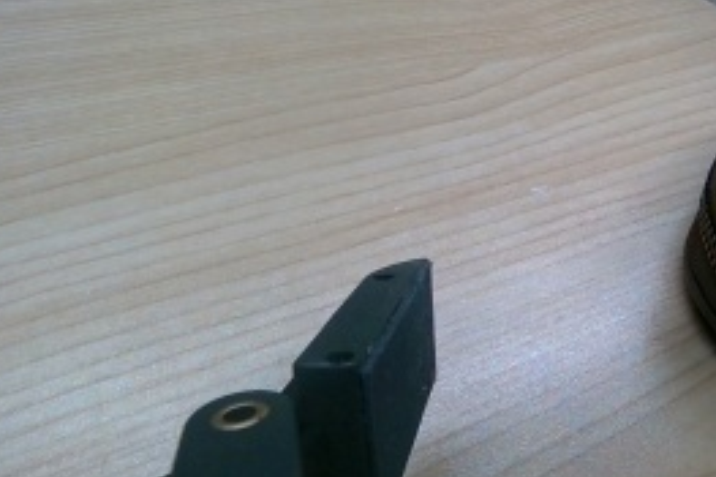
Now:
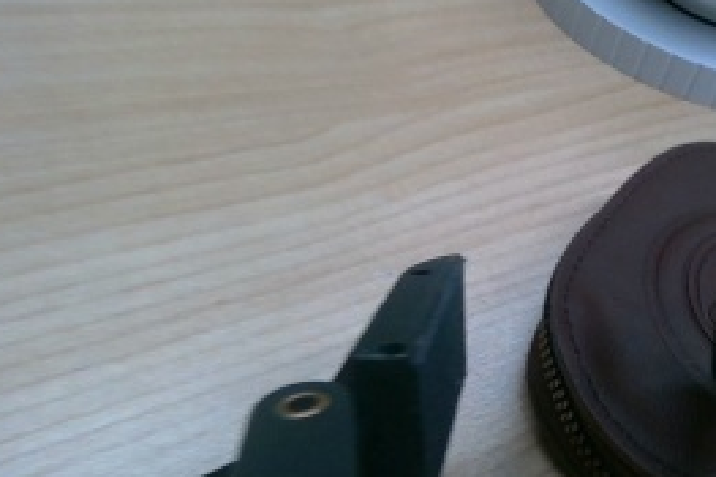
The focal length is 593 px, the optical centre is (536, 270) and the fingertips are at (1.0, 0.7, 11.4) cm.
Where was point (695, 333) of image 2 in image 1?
out of view
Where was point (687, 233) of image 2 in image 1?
out of view
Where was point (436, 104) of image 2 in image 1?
[568, 46]
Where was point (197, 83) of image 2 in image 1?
[354, 33]
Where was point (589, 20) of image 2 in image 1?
out of view
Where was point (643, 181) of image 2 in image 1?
out of view
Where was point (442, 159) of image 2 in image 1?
[580, 93]
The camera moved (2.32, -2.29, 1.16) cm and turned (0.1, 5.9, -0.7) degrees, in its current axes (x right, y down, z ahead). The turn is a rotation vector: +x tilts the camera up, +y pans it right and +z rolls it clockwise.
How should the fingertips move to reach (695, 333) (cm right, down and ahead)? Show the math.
Match in image 1: out of view, so can't triangulate
Depth ≈ 12.2 cm
Right of the camera = (x - centre x) × depth / focal length = (695 - 536) × 12.2 / 593 = 3.3 cm
Down from the camera = (y - centre y) × depth / focal length = (333 - 270) × 12.2 / 593 = 1.3 cm
From the fingertips = (right, down, depth) - fingertips = (3.3, 1.3, 12.2) - (1.0, 0.7, 11.4) = (2.3, 0.6, 0.8) cm
If I closed now, would that point be between the fingertips? maybe
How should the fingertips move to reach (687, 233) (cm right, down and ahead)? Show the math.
Match in image 1: out of view, so can't triangulate
Depth ≈ 13.9 cm
Right of the camera = (x - centre x) × depth / focal length = (687 - 536) × 13.9 / 593 = 3.5 cm
Down from the camera = (y - centre y) × depth / focal length = (233 - 270) × 13.9 / 593 = -0.9 cm
From the fingertips = (right, down, depth) - fingertips = (3.5, -0.9, 13.9) - (1.0, 0.7, 11.4) = (2.5, -1.6, 2.5) cm
If I closed now, would that point be between the fingertips? no
